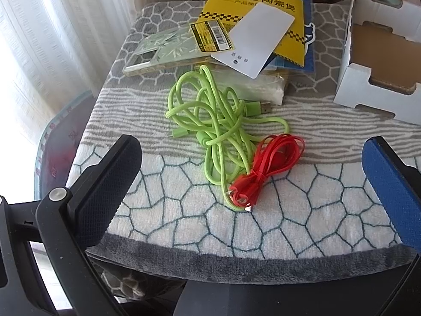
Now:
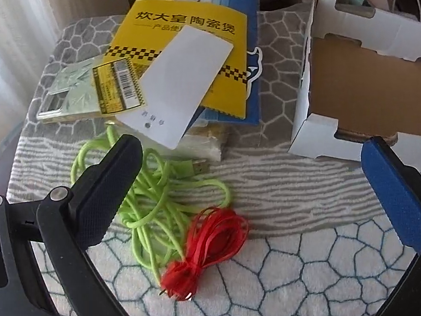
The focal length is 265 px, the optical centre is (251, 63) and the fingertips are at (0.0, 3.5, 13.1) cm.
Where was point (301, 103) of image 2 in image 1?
[344, 62]
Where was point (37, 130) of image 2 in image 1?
[120, 83]
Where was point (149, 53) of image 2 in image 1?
[234, 17]
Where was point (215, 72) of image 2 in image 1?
[283, 33]
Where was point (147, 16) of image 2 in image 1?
out of view
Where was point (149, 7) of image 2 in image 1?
out of view
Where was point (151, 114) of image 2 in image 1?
[238, 54]
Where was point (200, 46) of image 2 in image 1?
[271, 15]
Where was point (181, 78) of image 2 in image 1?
[258, 34]
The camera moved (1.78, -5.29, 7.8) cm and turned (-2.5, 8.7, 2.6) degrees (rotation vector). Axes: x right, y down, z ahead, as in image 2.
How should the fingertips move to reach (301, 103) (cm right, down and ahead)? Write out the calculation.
In image 1: (344, 62)
Lens distortion: small
With the camera's turn undone = (344, 62) rotated by (2.5, -8.7, -2.6) degrees = (300, 48)
Parallax in y = 48 - 103 = -55 px
Pixels from centre = 48 - 63 = -15 px
Depth = (focal length * move down - pixels from centre * move ahead) / parallax = (265 * (-5.29) - (-15) * 7.8) / (-55) = (-1401.85 - (-117)) / (-55) = -1284.85 / (-55) = 23.4 cm
Right of the camera: about 4.6 cm
Down from the camera: about 3.6 cm
Offset = (right, down, depth) - fingertips = (4.6, 3.6, 23.4) - (0.0, 3.5, 13.1) = (4.6, 0.1, 10.3) cm
Between the fingers? no
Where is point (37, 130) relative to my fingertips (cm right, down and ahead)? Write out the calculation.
In image 1: (120, 83)
Lens distortion: too large to triangulate
Depth: about 21.5 cm
Right of the camera: about -23.6 cm
Down from the camera: about 7.5 cm
Offset = (right, down, depth) - fingertips = (-23.6, 7.5, 21.5) - (0.0, 3.5, 13.1) = (-23.6, 4.0, 8.4) cm
Between the fingers? no
